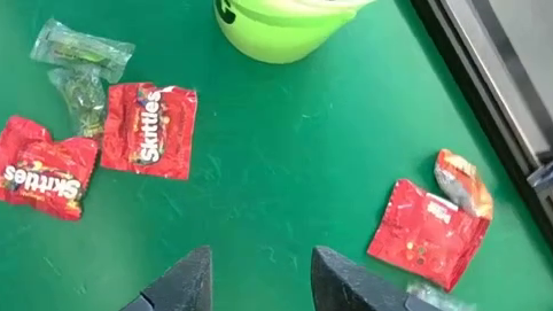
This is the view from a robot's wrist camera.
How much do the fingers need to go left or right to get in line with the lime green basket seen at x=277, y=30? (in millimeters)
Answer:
Taken left-right from the claw, the lime green basket seen at x=277, y=30 is located 20 mm right.
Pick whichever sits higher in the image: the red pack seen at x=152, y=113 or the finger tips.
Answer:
In the image, the red pack seen at x=152, y=113 appears higher than the finger tips.
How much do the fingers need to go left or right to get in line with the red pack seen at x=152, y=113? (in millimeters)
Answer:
Taken left-right from the claw, the red pack seen at x=152, y=113 is located 80 mm left.
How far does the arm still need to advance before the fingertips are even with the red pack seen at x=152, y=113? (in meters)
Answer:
To be level with the red pack seen at x=152, y=113, the gripper must still advance 0.224 m.
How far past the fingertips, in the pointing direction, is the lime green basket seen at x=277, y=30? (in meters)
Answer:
The along-axis distance from the fingertips to the lime green basket seen at x=277, y=30 works out to 0.205 m.
